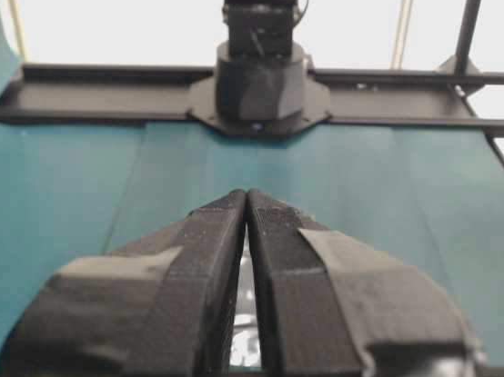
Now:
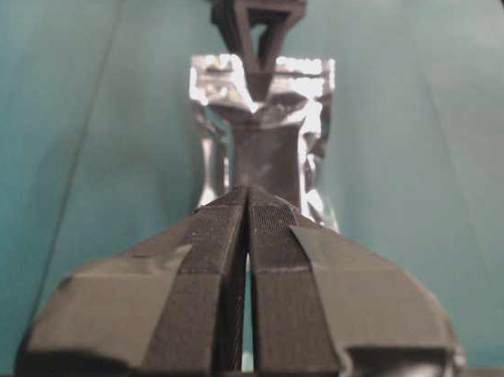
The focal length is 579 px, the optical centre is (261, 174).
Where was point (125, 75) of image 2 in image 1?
[141, 207]
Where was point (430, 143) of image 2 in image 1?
[428, 267]
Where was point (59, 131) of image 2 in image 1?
[78, 256]
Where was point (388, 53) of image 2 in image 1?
[384, 187]
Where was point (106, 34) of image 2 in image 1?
[126, 172]
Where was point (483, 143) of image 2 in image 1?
[478, 267]
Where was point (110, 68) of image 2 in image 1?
[128, 201]
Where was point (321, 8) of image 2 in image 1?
[322, 150]
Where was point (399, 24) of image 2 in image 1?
[395, 162]
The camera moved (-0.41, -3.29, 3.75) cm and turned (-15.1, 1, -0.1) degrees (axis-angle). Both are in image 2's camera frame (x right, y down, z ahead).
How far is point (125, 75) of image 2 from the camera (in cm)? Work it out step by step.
In image 1: (141, 207)
Lens distortion: small
Corrected for the turn = (141, 207) rotated by (15.1, -1, 0.1) degrees = (128, 52)
Parallax in y = 52 - 75 = -23 px
Pixels from centre = 52 - 174 = -122 px
Depth = (focal length · move down - pixels from centre · move ahead) / parallax = (579 · (-3.29) - (-122) · 3.75) / (-23) = (-1904.91 - (-457.5)) / (-23) = -1447.41 / (-23) = 62.9 cm
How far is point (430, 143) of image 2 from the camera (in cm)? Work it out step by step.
In image 1: (428, 267)
Lens distortion: small
Corrected for the turn = (428, 267) rotated by (15.1, -1, 0.1) degrees = (416, 114)
Parallax in y = 114 - 143 = -29 px
Pixels from centre = 114 - 174 = -60 px
Depth = (focal length · move down - pixels from centre · move ahead) / parallax = (579 · (-3.29) - (-60) · 3.75) / (-29) = (-1904.91 - (-225)) / (-29) = -1679.91 / (-29) = 57.9 cm
